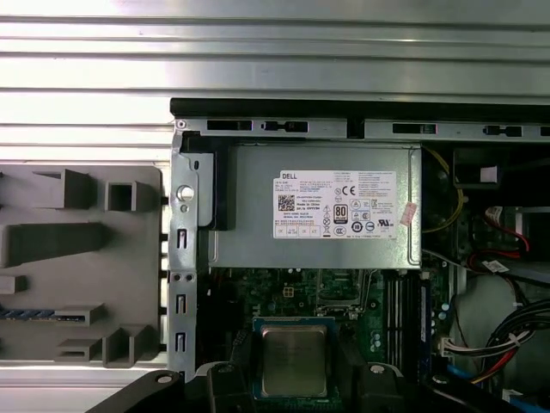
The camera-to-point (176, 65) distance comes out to 0.375 m.
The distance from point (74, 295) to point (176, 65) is 0.273 m.
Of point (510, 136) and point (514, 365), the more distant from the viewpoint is point (514, 365).
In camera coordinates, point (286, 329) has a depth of 0.154 m.
